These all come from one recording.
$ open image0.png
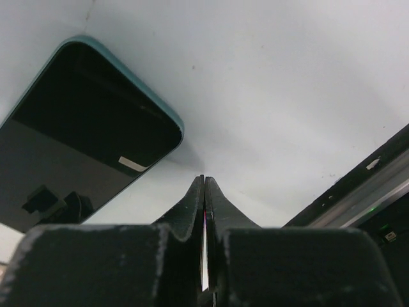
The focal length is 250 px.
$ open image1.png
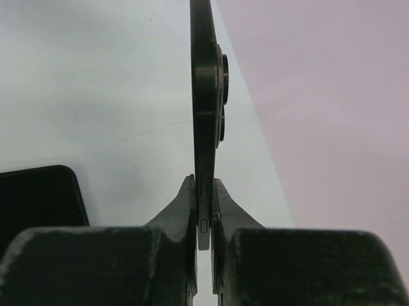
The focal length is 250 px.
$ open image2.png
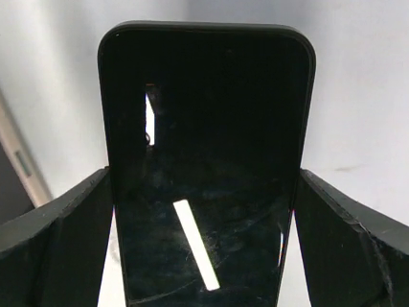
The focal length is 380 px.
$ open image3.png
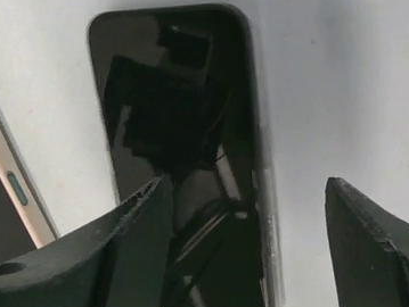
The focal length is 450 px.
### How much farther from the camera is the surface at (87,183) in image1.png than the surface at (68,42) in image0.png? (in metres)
0.141 metres

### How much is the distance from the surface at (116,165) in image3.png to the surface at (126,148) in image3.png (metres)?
0.010 metres

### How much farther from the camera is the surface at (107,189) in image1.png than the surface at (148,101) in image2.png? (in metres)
0.134 metres

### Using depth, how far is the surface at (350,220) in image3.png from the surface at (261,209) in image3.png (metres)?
0.081 metres

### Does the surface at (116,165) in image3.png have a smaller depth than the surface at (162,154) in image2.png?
No

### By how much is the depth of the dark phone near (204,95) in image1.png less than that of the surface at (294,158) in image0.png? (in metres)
0.084 metres

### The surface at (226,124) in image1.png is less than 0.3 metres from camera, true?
No

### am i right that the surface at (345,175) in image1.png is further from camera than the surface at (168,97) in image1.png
Yes

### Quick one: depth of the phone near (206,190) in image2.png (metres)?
0.145 metres

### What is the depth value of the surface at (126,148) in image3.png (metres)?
0.204 metres

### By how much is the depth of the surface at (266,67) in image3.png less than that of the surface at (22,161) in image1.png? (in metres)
0.032 metres

